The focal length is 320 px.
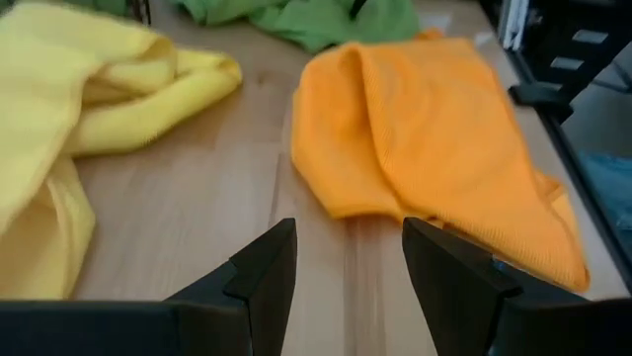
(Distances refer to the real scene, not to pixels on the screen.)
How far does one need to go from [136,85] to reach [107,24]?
0.066m

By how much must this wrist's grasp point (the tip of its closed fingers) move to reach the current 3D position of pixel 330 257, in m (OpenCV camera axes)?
(-0.003, 0.027, 0.085)

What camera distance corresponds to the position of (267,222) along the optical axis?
0.666ft

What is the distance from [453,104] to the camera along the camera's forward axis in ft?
0.825

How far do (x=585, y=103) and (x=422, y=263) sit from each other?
218.1cm

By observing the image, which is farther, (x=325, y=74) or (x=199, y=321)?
(x=325, y=74)

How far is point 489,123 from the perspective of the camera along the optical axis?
9.72 inches

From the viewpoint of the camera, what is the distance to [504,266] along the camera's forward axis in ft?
0.228

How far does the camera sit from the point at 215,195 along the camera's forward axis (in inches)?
8.29

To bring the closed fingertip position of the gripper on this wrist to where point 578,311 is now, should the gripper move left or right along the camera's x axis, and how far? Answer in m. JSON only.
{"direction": "right", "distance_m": 0.023}

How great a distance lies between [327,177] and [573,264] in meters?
0.159

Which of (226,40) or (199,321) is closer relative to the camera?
(199,321)

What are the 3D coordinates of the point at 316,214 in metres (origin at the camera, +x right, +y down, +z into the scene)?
(-0.001, 0.021, 0.210)

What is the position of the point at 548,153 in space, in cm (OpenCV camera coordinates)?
(19.7, -2.4, 27.1)

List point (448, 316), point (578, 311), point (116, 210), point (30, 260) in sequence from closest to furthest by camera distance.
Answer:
point (578, 311)
point (448, 316)
point (30, 260)
point (116, 210)

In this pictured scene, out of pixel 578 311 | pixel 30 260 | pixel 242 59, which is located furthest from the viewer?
pixel 242 59

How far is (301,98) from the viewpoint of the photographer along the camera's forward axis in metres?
0.225

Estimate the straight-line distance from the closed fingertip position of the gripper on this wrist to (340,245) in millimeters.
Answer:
92

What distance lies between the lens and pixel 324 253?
0.640 ft

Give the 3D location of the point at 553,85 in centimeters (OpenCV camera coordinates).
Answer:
(38.6, -15.8, 52.0)

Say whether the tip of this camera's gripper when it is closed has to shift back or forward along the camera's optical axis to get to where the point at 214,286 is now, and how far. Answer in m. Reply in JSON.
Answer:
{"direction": "back", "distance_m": 0.046}

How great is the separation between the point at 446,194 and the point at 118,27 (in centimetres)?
27.1

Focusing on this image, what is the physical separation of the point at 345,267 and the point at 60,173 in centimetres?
17.7

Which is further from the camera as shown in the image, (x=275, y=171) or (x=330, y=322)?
(x=275, y=171)

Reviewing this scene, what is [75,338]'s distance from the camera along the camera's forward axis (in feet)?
0.123

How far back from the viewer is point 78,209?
183mm

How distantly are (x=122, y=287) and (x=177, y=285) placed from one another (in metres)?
0.028
